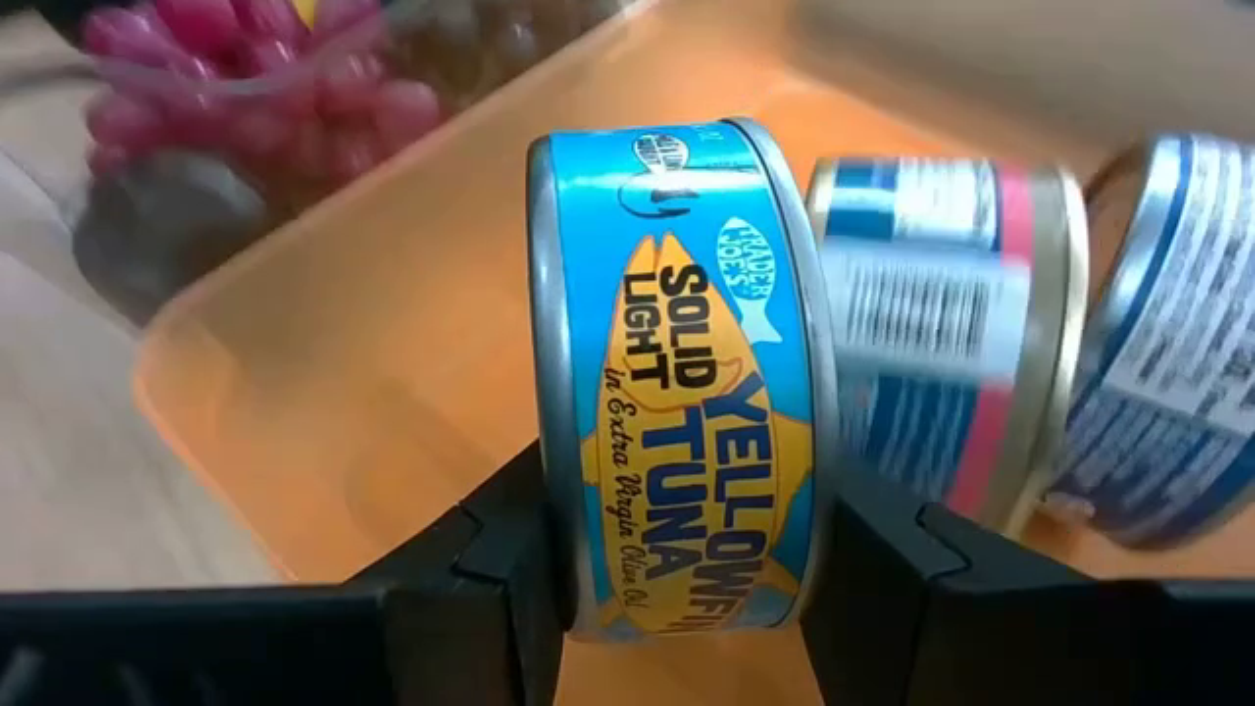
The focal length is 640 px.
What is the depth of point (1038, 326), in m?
0.097
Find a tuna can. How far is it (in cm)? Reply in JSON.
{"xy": [1157, 463], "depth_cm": 10.7}
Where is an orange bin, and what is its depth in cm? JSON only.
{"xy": [334, 379], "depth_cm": 15.6}
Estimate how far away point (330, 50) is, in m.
0.185
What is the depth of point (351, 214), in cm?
14.0
